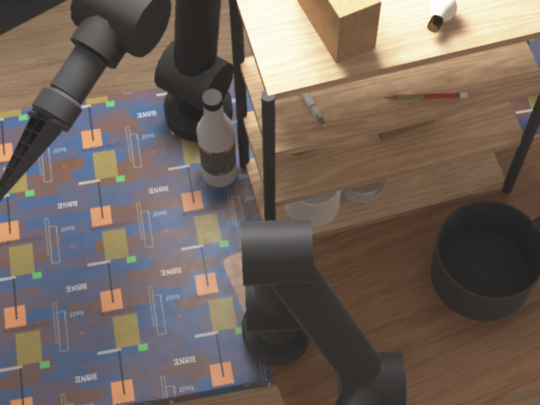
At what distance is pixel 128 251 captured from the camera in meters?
1.718

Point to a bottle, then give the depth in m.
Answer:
[216, 142], 1.647 m

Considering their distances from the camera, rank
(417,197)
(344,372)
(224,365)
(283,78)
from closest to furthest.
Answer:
(283,78), (344,372), (224,365), (417,197)

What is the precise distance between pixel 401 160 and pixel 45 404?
66.4 centimetres

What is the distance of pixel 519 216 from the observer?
1.651 m

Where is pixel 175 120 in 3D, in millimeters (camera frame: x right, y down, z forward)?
(-162, -142, 1795)

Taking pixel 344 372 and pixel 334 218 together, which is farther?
pixel 334 218

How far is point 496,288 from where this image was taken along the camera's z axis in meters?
1.678

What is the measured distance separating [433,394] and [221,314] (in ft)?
1.164

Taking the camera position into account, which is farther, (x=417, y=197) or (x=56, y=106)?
(x=417, y=197)

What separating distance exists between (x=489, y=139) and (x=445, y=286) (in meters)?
0.240

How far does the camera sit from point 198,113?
1.777 meters

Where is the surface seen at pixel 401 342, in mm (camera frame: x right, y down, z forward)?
(207, 220, 1641)

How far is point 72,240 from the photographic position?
5.671ft

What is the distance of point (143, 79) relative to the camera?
273.9 centimetres

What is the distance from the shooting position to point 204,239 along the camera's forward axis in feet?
5.668

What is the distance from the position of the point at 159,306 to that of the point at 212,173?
239 mm

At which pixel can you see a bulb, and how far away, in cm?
(440, 13), 133.9 cm

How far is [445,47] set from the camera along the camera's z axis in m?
1.348
